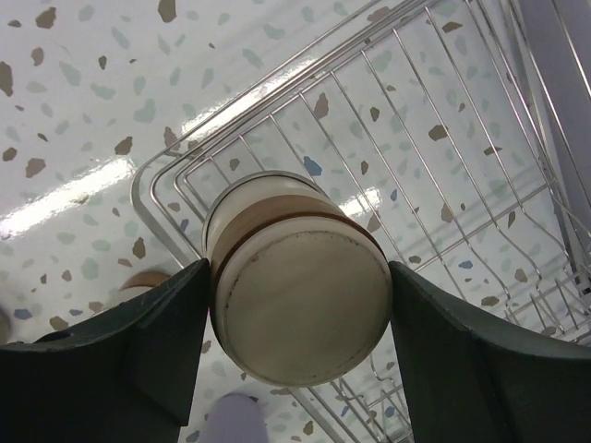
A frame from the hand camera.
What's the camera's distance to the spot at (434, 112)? Roughly 33.4 cm from the viewpoint.
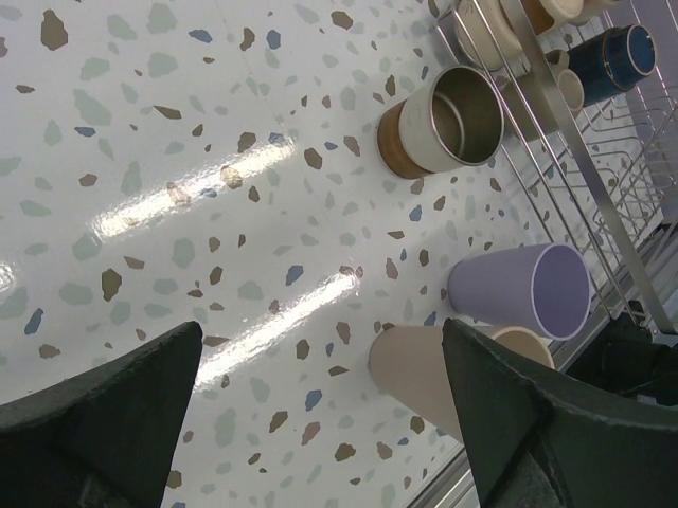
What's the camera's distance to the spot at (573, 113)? Roughly 38.5 cm from the viewpoint.
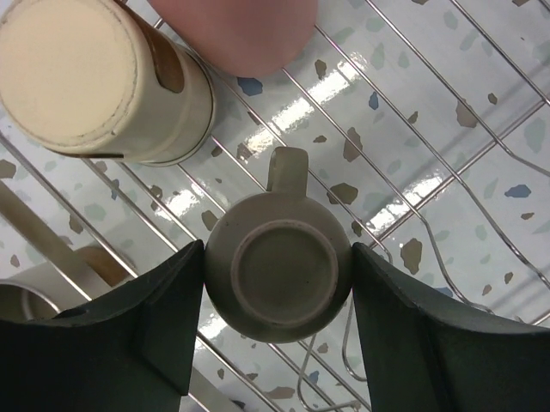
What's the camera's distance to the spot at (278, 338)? Roughly 12.8 cm from the viewpoint.
